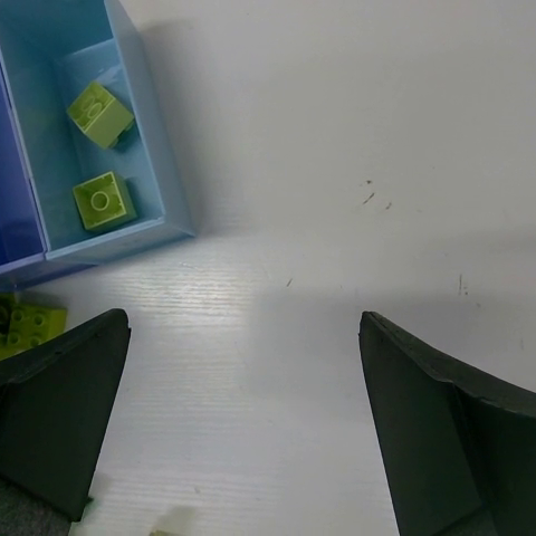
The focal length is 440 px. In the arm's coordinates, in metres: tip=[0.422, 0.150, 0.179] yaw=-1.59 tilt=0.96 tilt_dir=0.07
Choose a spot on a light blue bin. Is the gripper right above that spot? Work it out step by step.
Light blue bin: at (59, 45)
Where the gripper would land: (281, 312)
Gap right in the image ≈ -0.160 m
Gap up in the image ≈ 0.194 m
Image right, in the arm's axes = (cos(yaw), sin(yaw)) = (cos(-1.59), sin(-1.59)) = (-0.019, -1.000)
Image up, in the arm's axes = (-sin(yaw), cos(yaw)) = (1.000, -0.019)
Move = gap right * image right + gap up * image up = -0.160 * (-0.019, -1.000) + 0.194 * (1.000, -0.019) = (0.197, 0.156) m
New position = tip + move = (0.422, 0.150) + (0.197, 0.156) = (0.619, 0.306) m
Distance to move = sqrt(0.197^2 + 0.156^2) = 0.251 m
Lined up (within 0.02 m)? 0.251 >= 0.02, so no
